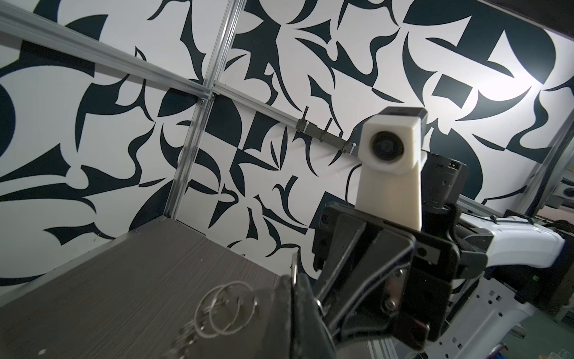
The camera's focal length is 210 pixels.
depth margin the spot at pixel column 297, row 105 over the spot at pixel column 459, row 221 - 0.396 m
distance camera to the spot at pixel column 322, row 310 - 0.103 m
the spot at pixel column 54, row 21 z distance from camera - 0.275 m
